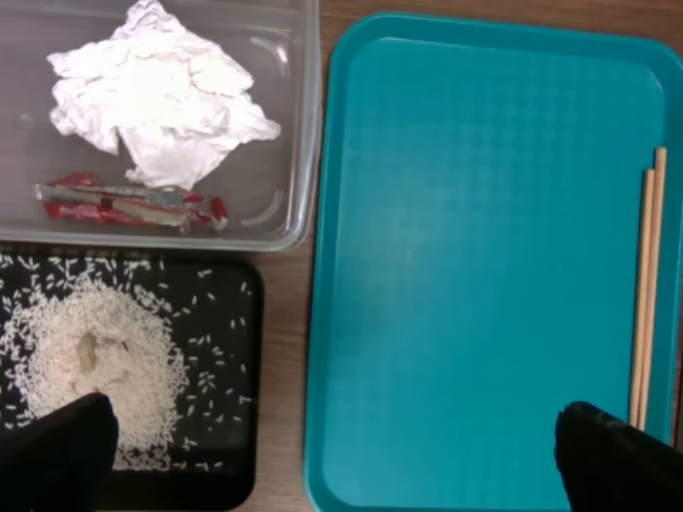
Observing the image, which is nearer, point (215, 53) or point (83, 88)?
point (83, 88)

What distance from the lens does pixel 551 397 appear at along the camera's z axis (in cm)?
39.0

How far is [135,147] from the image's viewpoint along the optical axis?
12.78 inches

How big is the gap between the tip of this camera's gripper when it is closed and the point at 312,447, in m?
0.295

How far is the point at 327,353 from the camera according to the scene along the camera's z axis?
0.373 metres

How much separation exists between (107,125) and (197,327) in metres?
0.162

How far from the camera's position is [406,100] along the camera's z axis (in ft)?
1.235

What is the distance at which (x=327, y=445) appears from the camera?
37.4cm

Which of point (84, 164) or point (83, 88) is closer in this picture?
point (83, 88)

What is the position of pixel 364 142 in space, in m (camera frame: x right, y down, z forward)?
(0.019, -0.091, 0.374)

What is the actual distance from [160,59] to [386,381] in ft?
0.978

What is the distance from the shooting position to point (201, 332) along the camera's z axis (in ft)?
1.196

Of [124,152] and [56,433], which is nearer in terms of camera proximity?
[56,433]

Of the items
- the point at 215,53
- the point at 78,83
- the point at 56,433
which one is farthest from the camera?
the point at 215,53

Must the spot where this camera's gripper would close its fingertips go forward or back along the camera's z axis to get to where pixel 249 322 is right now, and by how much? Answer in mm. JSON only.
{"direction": "forward", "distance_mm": 273}

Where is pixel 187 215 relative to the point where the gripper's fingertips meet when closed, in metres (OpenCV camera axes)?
(-0.098, -0.060, 0.202)

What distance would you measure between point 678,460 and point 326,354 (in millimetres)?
315

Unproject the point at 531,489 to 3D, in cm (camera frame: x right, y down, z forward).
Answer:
(16.1, 19.9, 39.0)

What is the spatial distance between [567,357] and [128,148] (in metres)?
0.384

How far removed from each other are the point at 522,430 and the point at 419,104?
0.285 meters

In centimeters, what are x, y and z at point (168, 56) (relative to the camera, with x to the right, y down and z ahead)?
(-12.3, -14.2, 32.7)

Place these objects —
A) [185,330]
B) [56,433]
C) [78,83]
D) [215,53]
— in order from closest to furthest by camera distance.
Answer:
[56,433] < [78,83] < [215,53] < [185,330]

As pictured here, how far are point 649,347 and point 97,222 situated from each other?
1.492 feet

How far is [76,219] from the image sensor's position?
339mm

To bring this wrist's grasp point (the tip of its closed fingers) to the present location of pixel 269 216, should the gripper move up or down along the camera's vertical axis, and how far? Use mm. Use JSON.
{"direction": "up", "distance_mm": 65}

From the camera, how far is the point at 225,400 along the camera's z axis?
0.367 m

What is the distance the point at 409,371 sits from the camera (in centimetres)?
38.0
